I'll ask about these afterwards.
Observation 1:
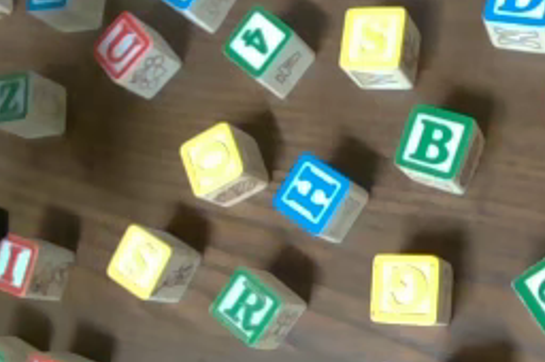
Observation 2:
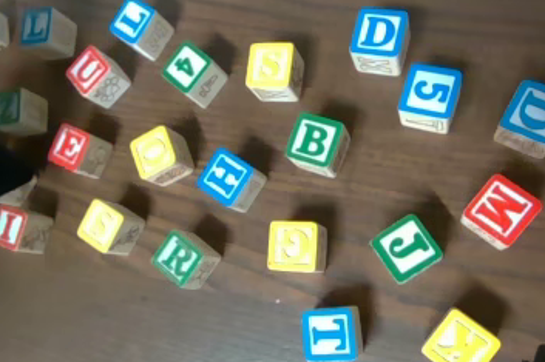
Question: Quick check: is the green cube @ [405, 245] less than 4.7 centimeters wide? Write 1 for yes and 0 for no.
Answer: 1

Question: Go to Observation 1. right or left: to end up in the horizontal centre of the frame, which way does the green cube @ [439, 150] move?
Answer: left

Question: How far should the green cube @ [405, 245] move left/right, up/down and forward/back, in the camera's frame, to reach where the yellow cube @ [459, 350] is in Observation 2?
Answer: right by 2.4 centimeters; down by 5.5 centimeters; back by 1.6 centimeters

